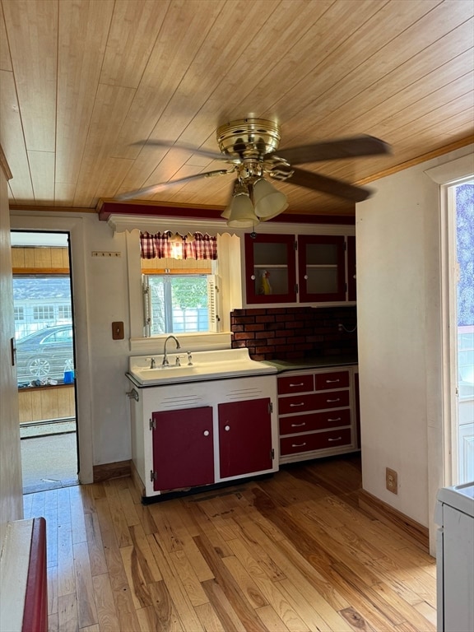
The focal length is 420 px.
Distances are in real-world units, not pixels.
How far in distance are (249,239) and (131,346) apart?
4.36 feet

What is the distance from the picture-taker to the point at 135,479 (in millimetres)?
3260

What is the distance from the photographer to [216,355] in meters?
3.62

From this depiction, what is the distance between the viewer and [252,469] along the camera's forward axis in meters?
3.16

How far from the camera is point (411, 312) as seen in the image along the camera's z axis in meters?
2.40

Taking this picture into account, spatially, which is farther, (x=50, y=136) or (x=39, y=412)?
(x=39, y=412)

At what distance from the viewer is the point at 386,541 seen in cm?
239

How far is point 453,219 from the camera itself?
85.4 inches

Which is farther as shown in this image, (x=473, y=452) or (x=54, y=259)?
(x=54, y=259)

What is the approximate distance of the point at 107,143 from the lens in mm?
1880

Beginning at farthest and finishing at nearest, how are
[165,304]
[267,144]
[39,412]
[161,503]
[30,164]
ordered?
[39,412]
[165,304]
[161,503]
[30,164]
[267,144]

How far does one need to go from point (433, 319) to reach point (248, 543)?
1.64 m

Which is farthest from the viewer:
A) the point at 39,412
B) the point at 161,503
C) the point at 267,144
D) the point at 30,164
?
the point at 39,412

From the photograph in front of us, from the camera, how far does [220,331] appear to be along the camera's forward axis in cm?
378

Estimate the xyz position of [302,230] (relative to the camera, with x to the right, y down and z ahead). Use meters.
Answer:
(0.58, -0.76, 3.74)

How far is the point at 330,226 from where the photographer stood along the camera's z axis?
382 centimetres

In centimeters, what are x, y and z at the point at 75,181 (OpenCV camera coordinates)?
(-96, -80, 250)

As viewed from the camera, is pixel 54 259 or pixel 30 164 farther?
pixel 54 259

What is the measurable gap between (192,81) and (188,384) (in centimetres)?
206

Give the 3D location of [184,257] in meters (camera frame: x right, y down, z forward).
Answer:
(-0.45, -0.50, 3.58)

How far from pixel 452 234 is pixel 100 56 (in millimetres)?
1817

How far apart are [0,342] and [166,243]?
199 cm

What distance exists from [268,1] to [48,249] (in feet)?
15.5
